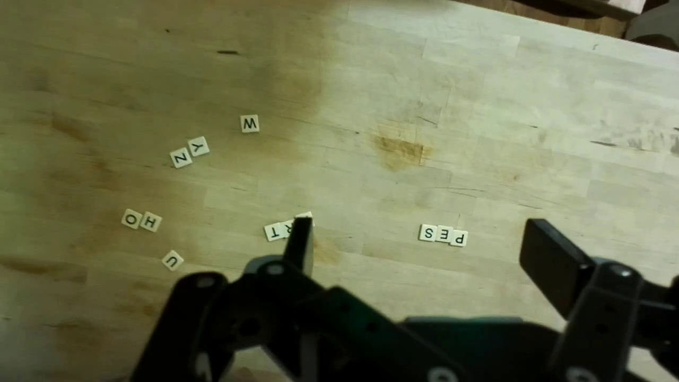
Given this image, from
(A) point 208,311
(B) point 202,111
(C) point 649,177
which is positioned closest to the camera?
(A) point 208,311

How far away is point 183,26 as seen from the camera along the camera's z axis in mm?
420

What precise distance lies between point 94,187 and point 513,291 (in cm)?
50.5

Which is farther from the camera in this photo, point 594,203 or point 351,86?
point 594,203

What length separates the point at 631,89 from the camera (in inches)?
17.66

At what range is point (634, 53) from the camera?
1.454 ft

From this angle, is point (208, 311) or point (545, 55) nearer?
point (208, 311)

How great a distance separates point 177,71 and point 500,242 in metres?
0.419

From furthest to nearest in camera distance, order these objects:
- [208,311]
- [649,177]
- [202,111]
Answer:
[649,177] > [202,111] > [208,311]

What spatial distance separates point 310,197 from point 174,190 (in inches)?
6.08

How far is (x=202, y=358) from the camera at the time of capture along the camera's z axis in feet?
0.275

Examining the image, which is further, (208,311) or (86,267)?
(86,267)

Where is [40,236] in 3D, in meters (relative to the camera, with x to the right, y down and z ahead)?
(-0.342, 0.050, 0.442)

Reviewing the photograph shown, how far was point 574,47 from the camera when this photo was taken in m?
0.440

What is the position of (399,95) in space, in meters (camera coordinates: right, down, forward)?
(0.065, -0.110, 0.439)

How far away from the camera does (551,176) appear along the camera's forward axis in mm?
458

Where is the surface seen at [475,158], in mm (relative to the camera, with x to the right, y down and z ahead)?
(154, -40, 452)

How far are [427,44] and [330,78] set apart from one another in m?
0.114

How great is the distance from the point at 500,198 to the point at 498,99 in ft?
0.377

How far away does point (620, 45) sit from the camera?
0.441 meters

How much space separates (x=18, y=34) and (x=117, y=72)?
0.351 feet

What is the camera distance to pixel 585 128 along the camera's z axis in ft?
1.484

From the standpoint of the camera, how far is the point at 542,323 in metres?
0.483
